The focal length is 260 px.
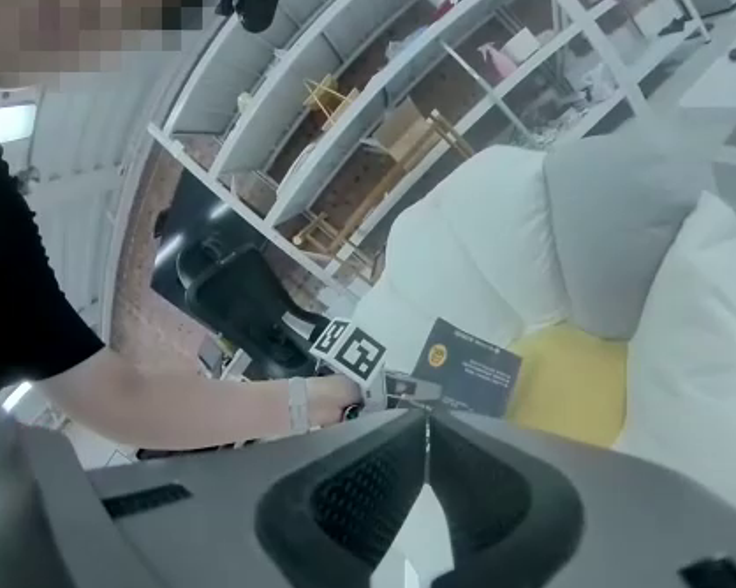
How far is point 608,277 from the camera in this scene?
293 millimetres

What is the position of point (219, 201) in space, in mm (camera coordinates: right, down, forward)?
(-989, -589, 1649)

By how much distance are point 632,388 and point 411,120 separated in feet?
4.069

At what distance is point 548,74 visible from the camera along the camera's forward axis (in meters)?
1.214

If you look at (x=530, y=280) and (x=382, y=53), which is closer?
(x=530, y=280)

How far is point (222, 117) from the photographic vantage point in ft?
5.318

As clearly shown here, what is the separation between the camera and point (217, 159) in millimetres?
1294

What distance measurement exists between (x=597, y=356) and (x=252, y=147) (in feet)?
6.042

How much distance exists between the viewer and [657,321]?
20.4 cm

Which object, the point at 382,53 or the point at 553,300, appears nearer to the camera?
the point at 553,300

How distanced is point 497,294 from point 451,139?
2.704ft

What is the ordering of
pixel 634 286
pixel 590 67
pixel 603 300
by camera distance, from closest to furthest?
1. pixel 634 286
2. pixel 603 300
3. pixel 590 67

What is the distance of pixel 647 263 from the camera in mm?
231

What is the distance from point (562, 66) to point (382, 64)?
4.067 feet

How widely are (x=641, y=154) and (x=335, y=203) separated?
1925 mm

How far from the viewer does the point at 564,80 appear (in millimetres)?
1185

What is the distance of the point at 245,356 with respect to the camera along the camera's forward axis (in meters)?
2.281

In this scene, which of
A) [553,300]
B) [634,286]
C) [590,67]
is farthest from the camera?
[590,67]

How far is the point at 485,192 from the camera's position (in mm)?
434

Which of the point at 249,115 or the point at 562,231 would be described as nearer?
the point at 562,231

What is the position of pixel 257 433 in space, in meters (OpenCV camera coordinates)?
(-0.143, 0.173, 0.313)

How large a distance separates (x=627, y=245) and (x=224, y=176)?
1.789 meters

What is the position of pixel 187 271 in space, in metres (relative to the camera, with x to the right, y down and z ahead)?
(-0.747, -0.087, 1.038)
